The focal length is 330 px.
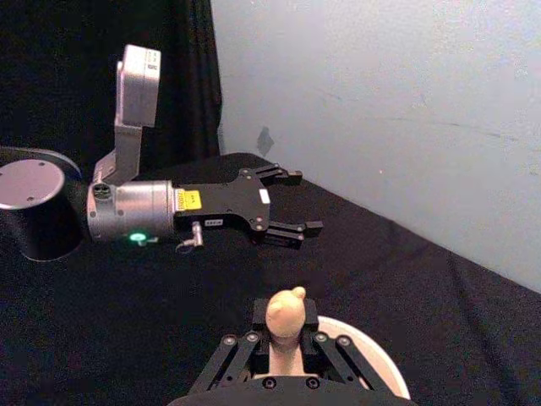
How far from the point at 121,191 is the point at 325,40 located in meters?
0.453

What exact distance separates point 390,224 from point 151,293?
1.253 ft

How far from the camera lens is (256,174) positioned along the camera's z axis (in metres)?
0.379

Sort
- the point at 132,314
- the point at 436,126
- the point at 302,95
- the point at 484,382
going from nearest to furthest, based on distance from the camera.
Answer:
the point at 484,382
the point at 132,314
the point at 436,126
the point at 302,95

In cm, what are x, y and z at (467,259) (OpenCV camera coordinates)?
(28.2, 7.9, 46.8)

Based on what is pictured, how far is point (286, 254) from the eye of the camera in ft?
1.588

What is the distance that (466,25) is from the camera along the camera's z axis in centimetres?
40.1

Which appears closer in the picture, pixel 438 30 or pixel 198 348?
pixel 198 348

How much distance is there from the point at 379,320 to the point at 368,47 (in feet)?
1.316

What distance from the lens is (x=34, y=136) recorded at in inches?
30.79

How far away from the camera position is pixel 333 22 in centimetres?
55.5

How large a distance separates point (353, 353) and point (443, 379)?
0.820ft

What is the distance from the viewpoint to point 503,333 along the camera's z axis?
1.158 ft

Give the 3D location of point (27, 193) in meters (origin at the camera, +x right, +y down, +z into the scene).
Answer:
(-0.192, -0.008, 0.263)

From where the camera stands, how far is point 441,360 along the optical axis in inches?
12.80

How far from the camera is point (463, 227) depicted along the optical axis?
471mm

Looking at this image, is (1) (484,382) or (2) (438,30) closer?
(1) (484,382)

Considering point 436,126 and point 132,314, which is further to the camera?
point 436,126

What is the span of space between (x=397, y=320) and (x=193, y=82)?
751 mm

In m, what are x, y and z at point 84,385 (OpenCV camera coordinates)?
(-0.165, 0.163, 0.295)

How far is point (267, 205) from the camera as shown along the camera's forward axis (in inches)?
13.48

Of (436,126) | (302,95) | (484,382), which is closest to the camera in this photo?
(484,382)

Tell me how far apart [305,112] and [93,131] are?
0.552m
